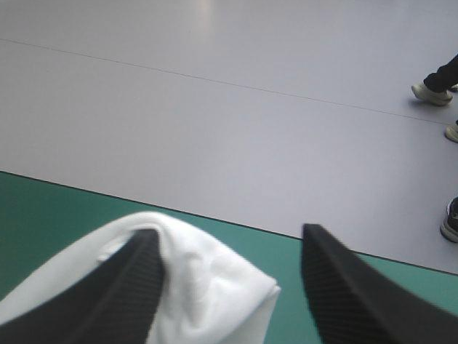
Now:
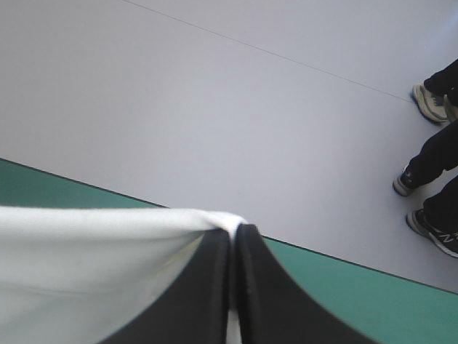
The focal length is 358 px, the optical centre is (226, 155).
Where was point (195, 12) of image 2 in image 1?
[246, 54]
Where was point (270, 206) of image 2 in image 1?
[346, 220]
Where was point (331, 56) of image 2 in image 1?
[387, 77]
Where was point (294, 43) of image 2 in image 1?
[346, 69]
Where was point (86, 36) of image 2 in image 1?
[151, 83]
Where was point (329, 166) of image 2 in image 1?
[406, 178]
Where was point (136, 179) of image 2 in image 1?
[205, 200]
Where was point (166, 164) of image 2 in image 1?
[233, 184]
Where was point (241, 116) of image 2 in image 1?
[302, 137]
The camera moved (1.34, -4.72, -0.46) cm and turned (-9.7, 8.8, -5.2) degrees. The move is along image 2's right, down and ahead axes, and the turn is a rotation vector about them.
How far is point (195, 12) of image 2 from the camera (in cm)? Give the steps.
In image 1: (246, 54)
Lens distortion: small
Corrected for the turn = (246, 54) rotated by (9.7, -8.8, 5.2) degrees = (203, -16)
Shift in y = -16 - 12 = -28 px
Pixels from centre = -16 - 155 = -171 px
Depth = (focal length * move down - pixels from centre * move ahead) / shift = (358 * (-4.72) - (-171) * (-0.46)) / (-28) = (-1689.76 - 78.66) / (-28) = -1768.42 / (-28) = 63.2 cm
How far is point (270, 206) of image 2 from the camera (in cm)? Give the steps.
In image 1: (346, 220)
Lens distortion: small
Corrected for the turn = (346, 220) rotated by (9.7, -8.8, 5.2) degrees = (283, 165)
Shift in y = 165 - 206 = -41 px
Pixels from centre = 165 - 155 = 10 px
Depth = (focal length * move down - pixels from centre * move ahead) / shift = (358 * (-4.72) - 10 * (-0.46)) / (-41) = (-1689.76 - (-4.6)) / (-41) = -1685.16 / (-41) = 41.1 cm
